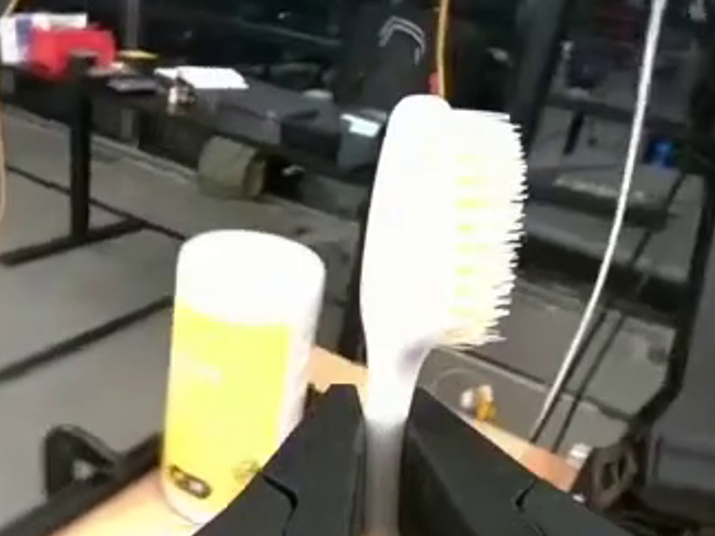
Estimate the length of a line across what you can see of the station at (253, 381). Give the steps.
Real size: about 10.2 cm
Edge pixels: (168, 374), (305, 386)
Size in pixels = sqrt((305 - 168)^2 + (386 - 374)^2) = 138 px
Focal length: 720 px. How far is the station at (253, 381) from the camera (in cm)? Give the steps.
Distance from the camera = focal length * real size / size in pixels = 720 * 10.2 / 138 = 53.2 cm
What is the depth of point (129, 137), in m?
4.302
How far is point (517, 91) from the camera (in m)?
0.969
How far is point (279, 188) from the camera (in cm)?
383.3
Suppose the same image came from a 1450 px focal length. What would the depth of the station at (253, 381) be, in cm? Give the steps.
Distance from the camera = focal length * real size / size in pixels = 1450 * 10.2 / 138 = 107.2 cm
